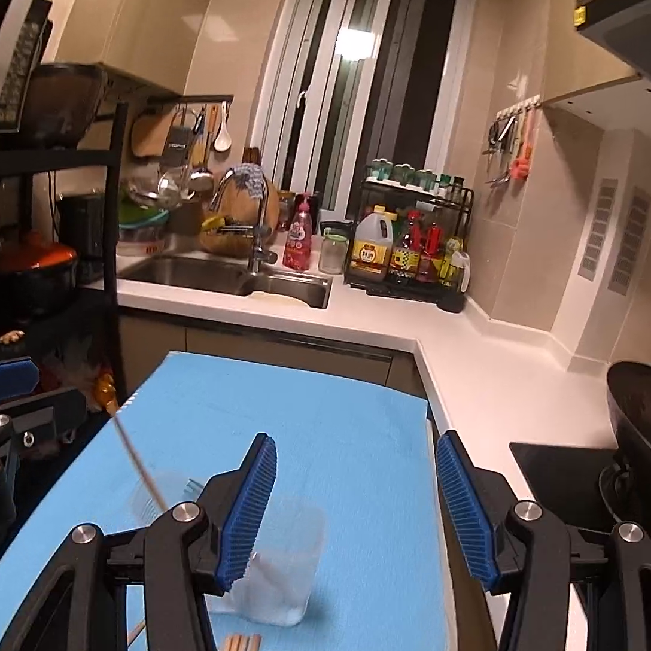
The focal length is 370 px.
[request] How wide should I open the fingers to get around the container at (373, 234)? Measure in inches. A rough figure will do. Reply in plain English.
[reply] Close to 5 inches.
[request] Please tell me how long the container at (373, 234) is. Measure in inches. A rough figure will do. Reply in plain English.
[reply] Somewhere around 10 inches.
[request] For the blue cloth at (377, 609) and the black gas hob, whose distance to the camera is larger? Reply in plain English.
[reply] My answer is the black gas hob.
